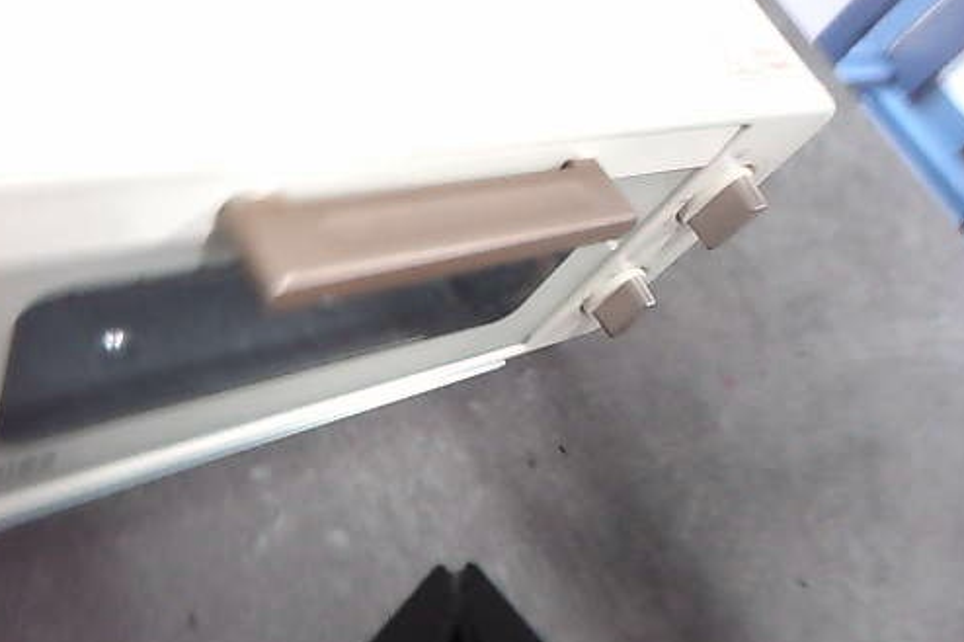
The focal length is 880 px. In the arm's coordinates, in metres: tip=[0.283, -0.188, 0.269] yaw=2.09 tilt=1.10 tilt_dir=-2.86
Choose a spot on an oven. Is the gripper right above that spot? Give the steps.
Oven: pixel (270, 65)
Going straight down, the gripper lands: below the picture
Gap right in the picture ≈ -0.040 m
Gap up in the picture ≈ 0.142 m
Picture right, in the arm's axes = (cos(yaw), sin(yaw)) = (cos(2.09), sin(2.09)) = (-0.496, 0.868)
Picture up, in the arm's axes = (-sin(yaw), cos(yaw)) = (-0.868, -0.496)
Move = gap right · picture right + gap up · picture up = -0.040 · (-0.496, 0.868) + 0.142 · (-0.868, -0.496) = (-0.103, -0.105) m
Goal = tip + move = (0.283, -0.188) + (-0.103, -0.105) = (0.180, -0.293) m
Length of the move = √((-0.103)² + (-0.105)²) = 0.147 m
Lined up (within 0.02 m)? 0.147 ≥ 0.02, so no
